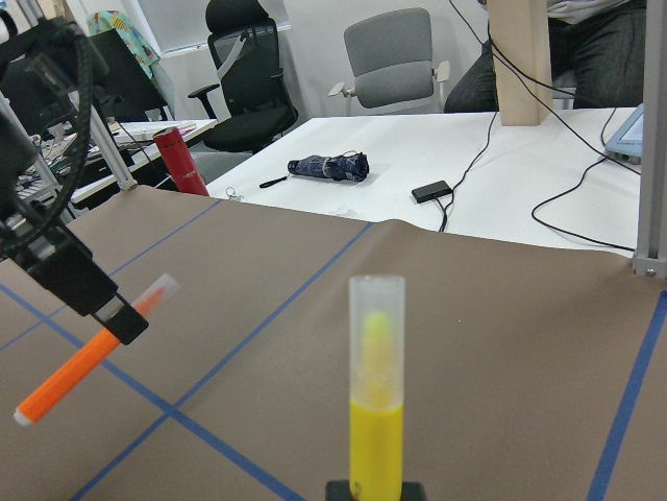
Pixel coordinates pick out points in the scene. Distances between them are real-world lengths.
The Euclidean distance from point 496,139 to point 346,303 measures 72 centimetres.
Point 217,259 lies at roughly 81 centimetres from the camera.
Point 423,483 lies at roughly 39 centimetres from the camera.
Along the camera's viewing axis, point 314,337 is 57 centimetres out.
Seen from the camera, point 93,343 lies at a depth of 33 centimetres.
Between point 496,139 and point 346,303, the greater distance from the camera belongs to point 496,139.
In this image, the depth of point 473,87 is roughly 139 centimetres.
